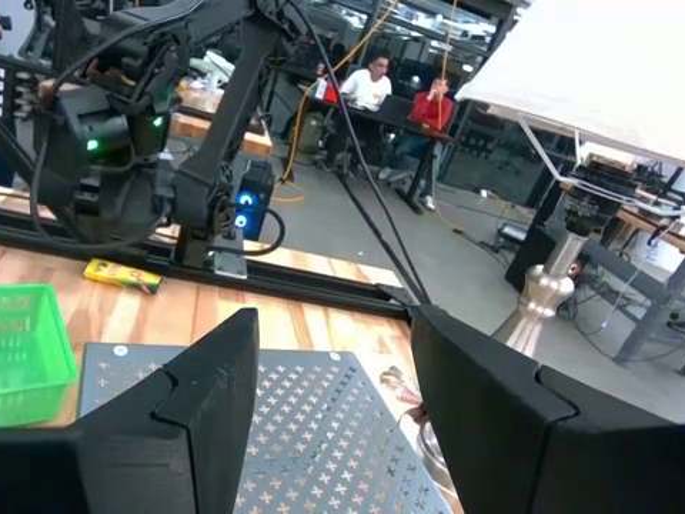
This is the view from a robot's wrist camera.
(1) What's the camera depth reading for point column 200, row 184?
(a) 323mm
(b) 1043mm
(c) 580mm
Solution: c
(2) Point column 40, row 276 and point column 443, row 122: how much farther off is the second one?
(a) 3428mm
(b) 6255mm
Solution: a
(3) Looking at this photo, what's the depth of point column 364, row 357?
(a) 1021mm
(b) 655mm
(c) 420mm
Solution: b
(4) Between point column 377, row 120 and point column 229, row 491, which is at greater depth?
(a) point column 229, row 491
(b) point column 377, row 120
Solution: b
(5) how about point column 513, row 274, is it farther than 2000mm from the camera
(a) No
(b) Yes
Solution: b
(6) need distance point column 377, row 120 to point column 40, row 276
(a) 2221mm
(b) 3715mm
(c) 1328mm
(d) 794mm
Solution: b
